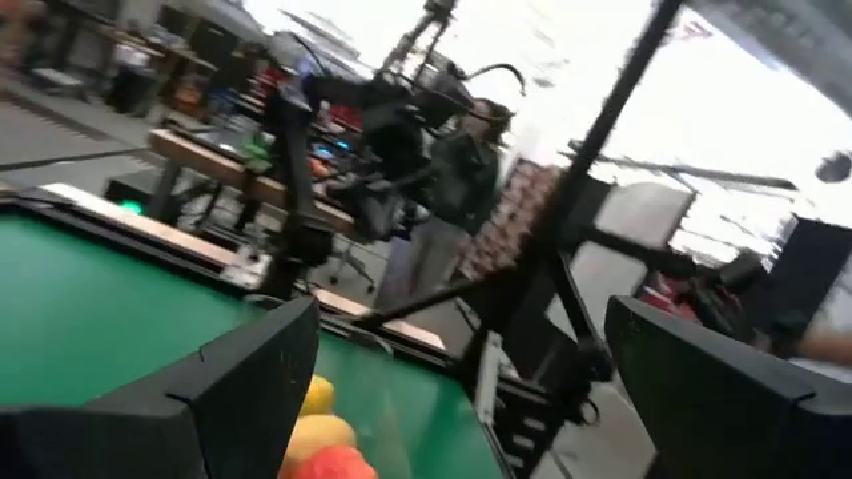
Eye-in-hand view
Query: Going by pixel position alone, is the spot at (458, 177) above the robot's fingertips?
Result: Yes.
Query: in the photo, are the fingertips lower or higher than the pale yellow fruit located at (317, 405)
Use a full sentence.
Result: The fingertips are higher in the photo.
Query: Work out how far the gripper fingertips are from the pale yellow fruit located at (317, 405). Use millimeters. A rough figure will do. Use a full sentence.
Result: The straight-line distance between the gripper tips and the pale yellow fruit located at (317, 405) is 401 millimeters.
